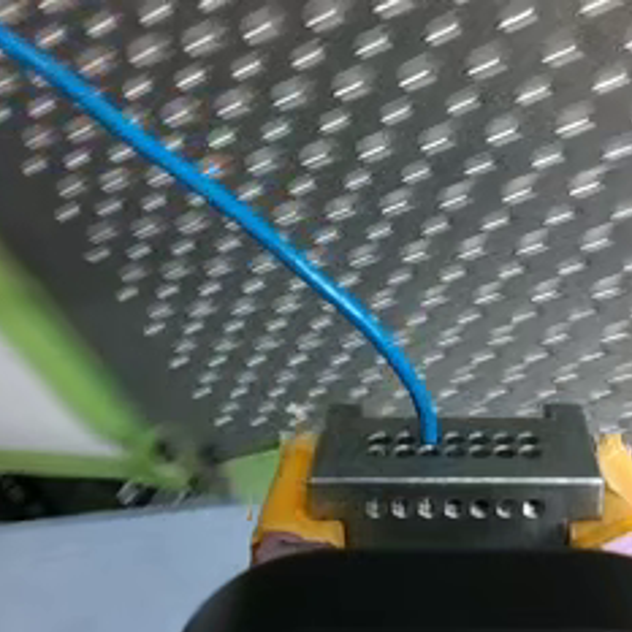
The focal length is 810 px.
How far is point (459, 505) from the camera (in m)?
0.11
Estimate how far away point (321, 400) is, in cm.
34.8
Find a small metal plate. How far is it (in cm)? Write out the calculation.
Pixel: (489, 489)
Edge pixels: (310, 478), (600, 475)
Size in the image = √((600 - 310)² + (478 - 475)²) = 290 px
Real size ≈ 4.0 cm
Distance from the camera = focal length · real size / size in the image = 810 · 4.0 / 290 = 11.2 cm
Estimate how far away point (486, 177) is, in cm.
23.9
